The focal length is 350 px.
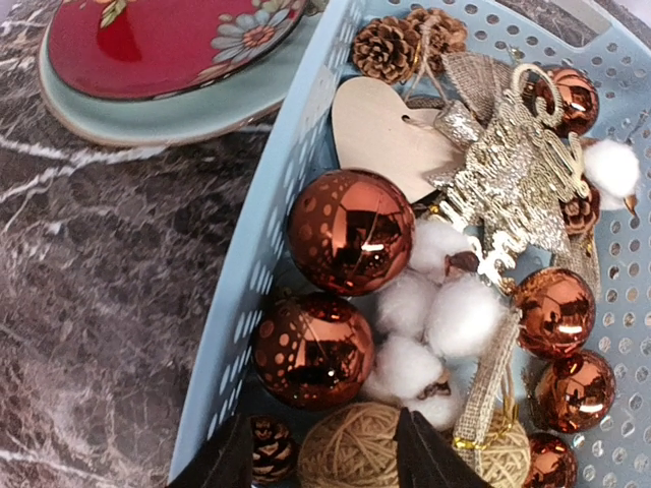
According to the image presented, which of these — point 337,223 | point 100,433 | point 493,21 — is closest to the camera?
point 337,223

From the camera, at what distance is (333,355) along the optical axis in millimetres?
114

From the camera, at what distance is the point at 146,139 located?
141 mm

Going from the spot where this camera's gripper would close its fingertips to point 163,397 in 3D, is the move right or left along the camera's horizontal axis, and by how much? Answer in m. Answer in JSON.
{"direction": "left", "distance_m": 0.076}

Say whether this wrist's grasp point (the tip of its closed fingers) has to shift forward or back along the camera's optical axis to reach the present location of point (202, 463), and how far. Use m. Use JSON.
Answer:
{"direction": "back", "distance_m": 0.027}

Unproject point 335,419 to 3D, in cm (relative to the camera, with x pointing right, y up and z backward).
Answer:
(0.7, -6.3, -11.6)

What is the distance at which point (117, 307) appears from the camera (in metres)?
0.150

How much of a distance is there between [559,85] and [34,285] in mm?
305

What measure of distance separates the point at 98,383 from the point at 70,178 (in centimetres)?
11.0

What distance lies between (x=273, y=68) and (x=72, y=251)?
0.138 meters

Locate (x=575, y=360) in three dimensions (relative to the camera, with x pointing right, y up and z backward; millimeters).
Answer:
(129, -57, -134)

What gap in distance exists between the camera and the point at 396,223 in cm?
11.6

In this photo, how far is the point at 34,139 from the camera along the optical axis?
0.512 ft

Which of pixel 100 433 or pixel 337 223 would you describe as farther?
pixel 100 433

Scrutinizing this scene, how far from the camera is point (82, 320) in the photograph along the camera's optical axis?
5.75 inches

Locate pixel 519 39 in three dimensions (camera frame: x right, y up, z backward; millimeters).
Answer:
(123, 125, -161)

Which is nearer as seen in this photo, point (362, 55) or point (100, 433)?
point (100, 433)

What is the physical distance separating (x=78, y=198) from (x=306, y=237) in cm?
13.0

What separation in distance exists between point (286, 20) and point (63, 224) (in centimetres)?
16.1

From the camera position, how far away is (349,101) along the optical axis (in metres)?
0.164

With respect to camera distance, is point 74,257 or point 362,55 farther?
point 362,55

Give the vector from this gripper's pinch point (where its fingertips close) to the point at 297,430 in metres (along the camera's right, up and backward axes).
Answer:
(-0.011, -0.031, -0.053)

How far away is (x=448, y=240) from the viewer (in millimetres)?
139

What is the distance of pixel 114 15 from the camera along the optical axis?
0.512 ft

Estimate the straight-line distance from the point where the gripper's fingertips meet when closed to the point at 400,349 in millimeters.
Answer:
47

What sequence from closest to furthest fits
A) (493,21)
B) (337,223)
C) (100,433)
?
1. (337,223)
2. (100,433)
3. (493,21)

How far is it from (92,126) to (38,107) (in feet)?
0.247
